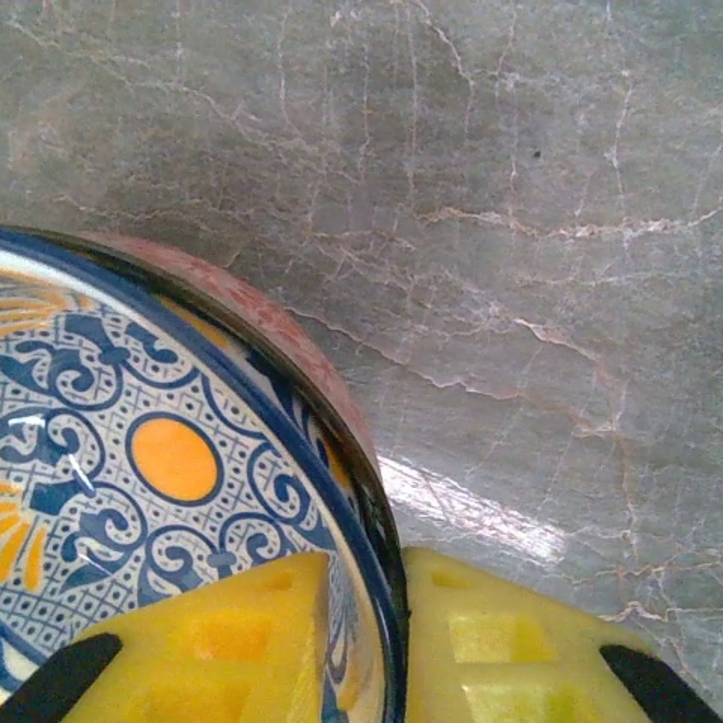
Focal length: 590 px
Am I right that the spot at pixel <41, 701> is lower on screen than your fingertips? yes
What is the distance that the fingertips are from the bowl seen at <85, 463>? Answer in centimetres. roughly 8.1 centimetres
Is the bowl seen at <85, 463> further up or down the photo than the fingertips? up
